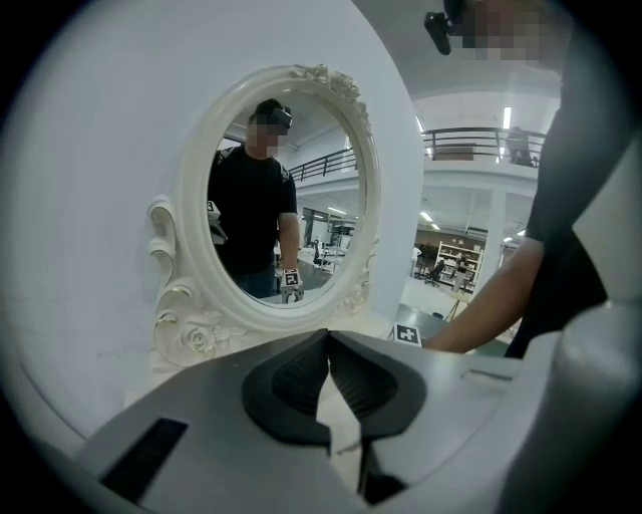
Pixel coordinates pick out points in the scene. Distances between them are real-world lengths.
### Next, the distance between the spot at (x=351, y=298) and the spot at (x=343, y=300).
Just about 39 mm.

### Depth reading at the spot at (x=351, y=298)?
Somewhere near 535 mm.

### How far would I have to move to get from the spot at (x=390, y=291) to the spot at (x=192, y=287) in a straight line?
Estimated: 943 mm.

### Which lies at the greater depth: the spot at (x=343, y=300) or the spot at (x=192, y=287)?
The spot at (x=343, y=300) is further away.

